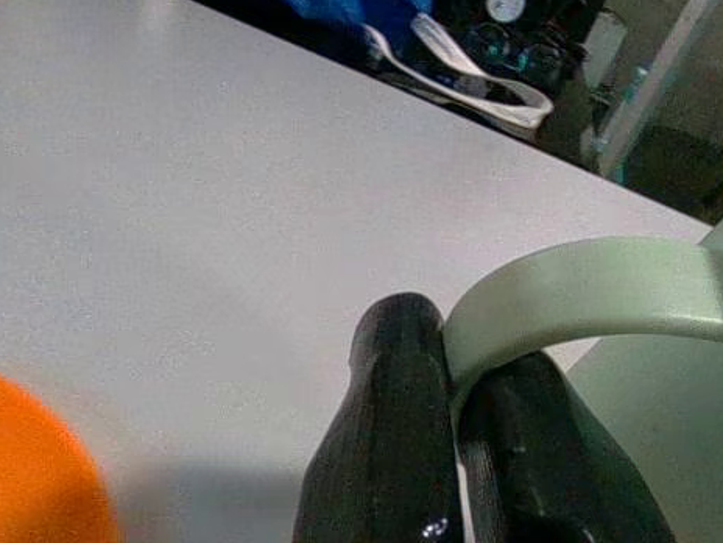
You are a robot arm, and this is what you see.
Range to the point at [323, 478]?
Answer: 2.6 inches.
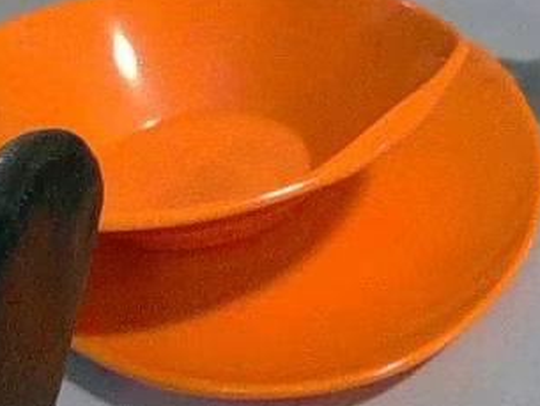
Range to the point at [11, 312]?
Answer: 2.8 inches.
